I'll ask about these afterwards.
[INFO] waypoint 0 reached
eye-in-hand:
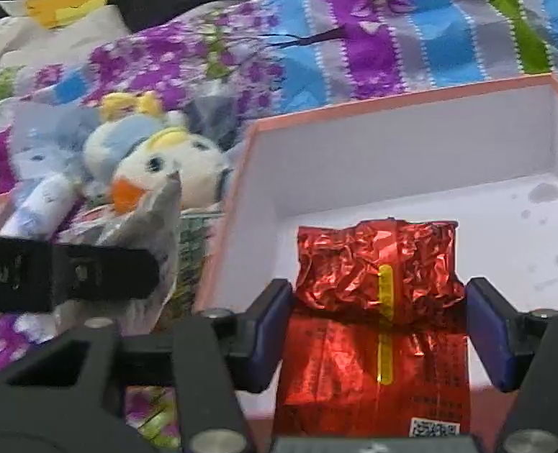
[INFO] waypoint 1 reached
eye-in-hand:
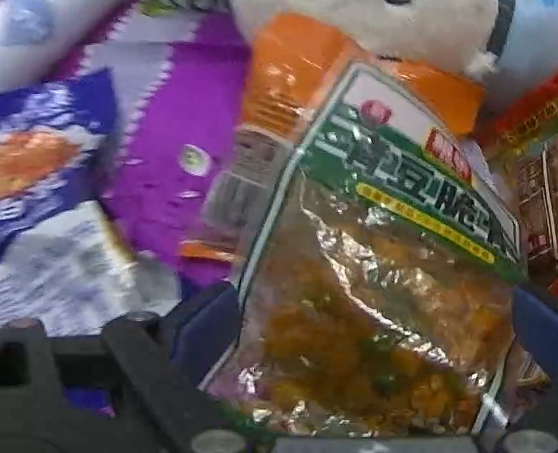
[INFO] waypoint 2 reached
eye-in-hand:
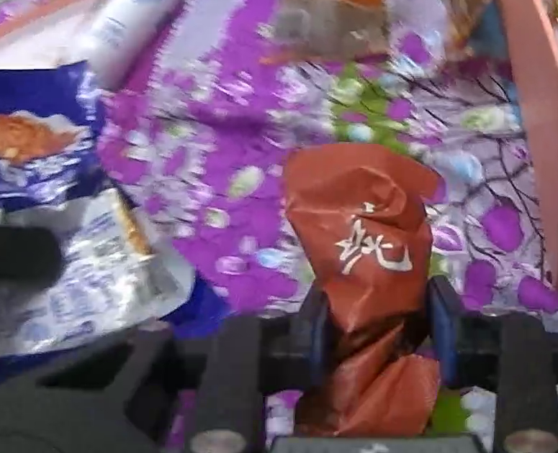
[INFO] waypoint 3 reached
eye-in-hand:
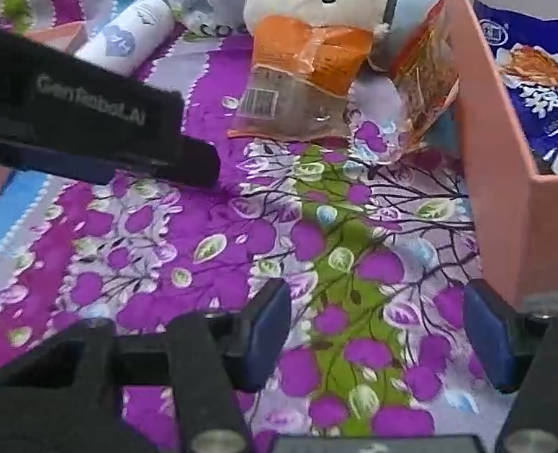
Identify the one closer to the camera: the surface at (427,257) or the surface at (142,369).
The surface at (142,369)
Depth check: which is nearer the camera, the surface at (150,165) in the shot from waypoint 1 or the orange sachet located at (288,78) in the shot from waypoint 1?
The orange sachet located at (288,78) in the shot from waypoint 1
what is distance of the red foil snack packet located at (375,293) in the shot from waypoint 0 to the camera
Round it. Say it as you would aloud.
Fourteen centimetres
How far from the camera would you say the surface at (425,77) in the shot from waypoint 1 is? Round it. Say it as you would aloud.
Twenty-one centimetres
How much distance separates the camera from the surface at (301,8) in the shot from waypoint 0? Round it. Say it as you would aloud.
Seventy-nine centimetres
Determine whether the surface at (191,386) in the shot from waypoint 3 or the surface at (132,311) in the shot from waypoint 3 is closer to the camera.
The surface at (191,386) in the shot from waypoint 3
